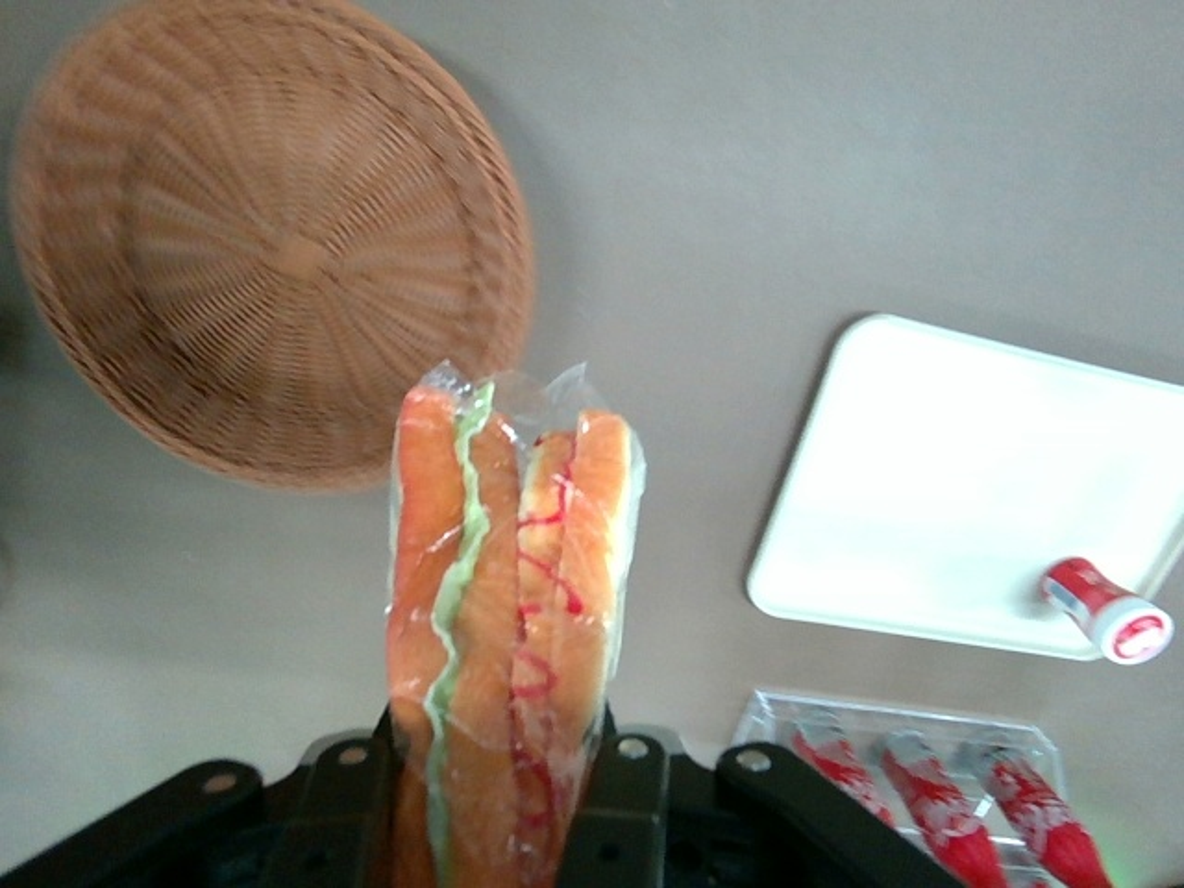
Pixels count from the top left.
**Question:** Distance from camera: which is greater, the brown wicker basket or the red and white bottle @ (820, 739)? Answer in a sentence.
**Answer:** I think the red and white bottle.

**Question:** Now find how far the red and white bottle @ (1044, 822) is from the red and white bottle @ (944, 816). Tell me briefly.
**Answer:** Somewhere around 8.5 centimetres.

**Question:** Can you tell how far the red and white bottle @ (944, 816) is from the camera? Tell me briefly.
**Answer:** Somewhere near 60.9 centimetres.

